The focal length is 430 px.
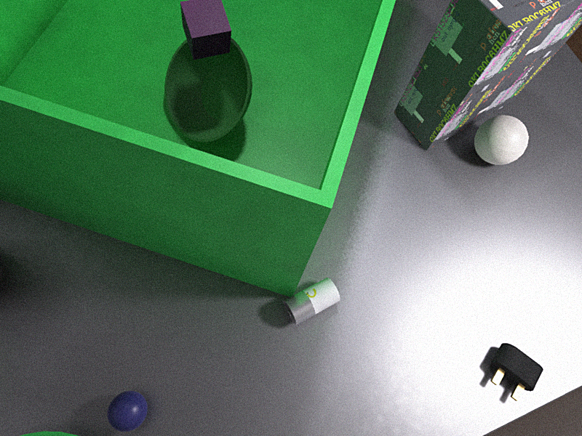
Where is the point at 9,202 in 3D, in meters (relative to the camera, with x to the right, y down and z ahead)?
(-0.290, -0.016, 0.445)

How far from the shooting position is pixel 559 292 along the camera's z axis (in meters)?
0.467

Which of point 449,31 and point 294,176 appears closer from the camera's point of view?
point 449,31

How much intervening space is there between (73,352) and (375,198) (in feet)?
1.122

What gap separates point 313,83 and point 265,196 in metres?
0.336

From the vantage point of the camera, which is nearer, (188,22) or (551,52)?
(188,22)

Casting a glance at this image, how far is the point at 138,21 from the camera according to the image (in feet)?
1.821

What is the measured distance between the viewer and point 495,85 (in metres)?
0.458

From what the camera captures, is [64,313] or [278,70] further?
[278,70]

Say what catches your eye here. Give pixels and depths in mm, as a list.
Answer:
- battery (311,301): 411 mm
- block (206,27): 408 mm
- ball (127,410): 355 mm

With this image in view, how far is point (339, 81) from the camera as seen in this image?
54.8 cm

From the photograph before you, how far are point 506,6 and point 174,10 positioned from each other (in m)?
0.403

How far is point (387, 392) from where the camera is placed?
16.14 inches

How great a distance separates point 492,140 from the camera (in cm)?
48.3

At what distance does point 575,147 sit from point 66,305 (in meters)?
0.613

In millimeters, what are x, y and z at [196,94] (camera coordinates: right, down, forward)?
(-112, -146, 508)

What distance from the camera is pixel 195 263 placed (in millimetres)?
434

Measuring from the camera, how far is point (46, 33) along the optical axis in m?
0.534
